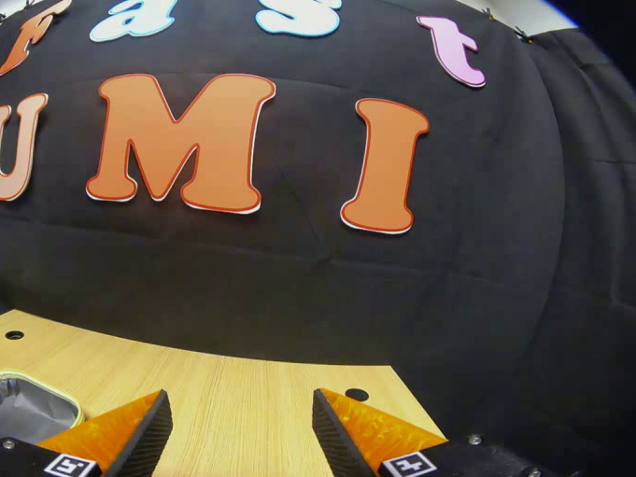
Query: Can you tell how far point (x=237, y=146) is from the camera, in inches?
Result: The z-distance from the camera to point (x=237, y=146) is 19.8 in.
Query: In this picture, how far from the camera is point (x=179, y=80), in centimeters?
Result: The camera sees point (x=179, y=80) at a depth of 46.0 cm.
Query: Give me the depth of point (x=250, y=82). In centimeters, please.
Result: Measured from the camera, point (x=250, y=82) is 48.3 cm away.
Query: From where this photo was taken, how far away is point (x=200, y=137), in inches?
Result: Measured from the camera, point (x=200, y=137) is 19.2 in away.
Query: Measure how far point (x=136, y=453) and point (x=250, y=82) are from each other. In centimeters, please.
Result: The real-world distance between point (x=136, y=453) and point (x=250, y=82) is approximately 59.4 cm.
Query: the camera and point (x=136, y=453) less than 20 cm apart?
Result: Yes
